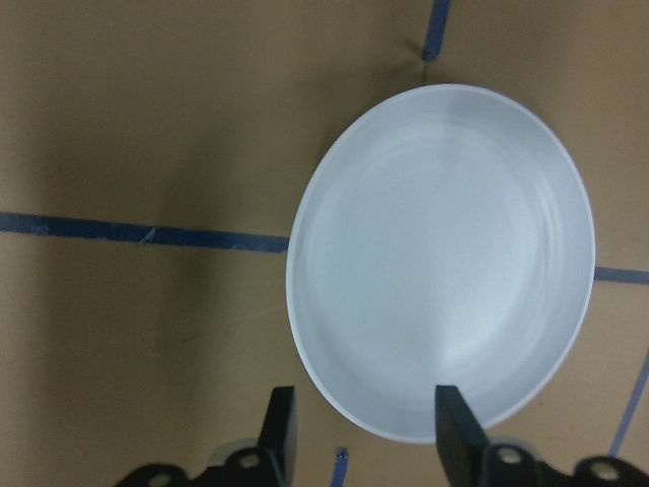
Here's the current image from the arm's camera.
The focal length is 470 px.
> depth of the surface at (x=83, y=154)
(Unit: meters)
It's roughly 0.226 meters from the lens.
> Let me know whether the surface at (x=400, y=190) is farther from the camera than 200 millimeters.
yes
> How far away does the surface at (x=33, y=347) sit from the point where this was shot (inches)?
Roughly 9.8 inches.
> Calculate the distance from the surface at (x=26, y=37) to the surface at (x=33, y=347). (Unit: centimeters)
15.4 centimeters or so.
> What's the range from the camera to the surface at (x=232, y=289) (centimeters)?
Around 26.6 centimeters.
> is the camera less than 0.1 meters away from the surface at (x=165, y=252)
no
